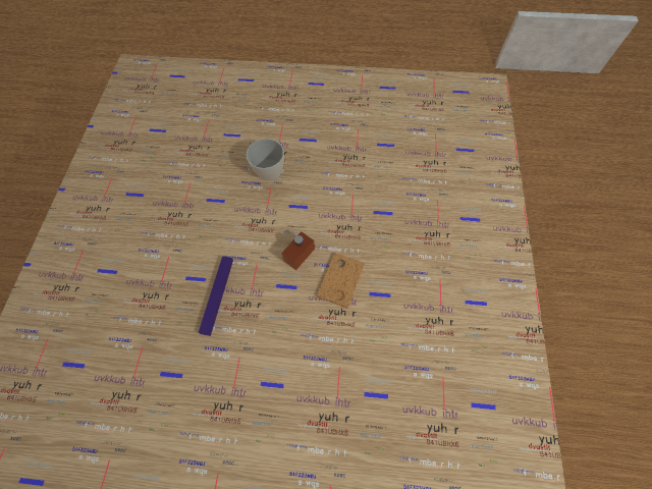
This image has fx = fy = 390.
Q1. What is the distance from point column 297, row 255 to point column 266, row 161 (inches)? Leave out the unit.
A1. 10.6

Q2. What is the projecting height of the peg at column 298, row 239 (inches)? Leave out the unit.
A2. 0.6

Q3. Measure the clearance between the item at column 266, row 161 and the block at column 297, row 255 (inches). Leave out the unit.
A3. 6.2

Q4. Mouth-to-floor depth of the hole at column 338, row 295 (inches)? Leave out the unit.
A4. 0.2

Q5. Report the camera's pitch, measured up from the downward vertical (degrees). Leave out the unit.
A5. 25

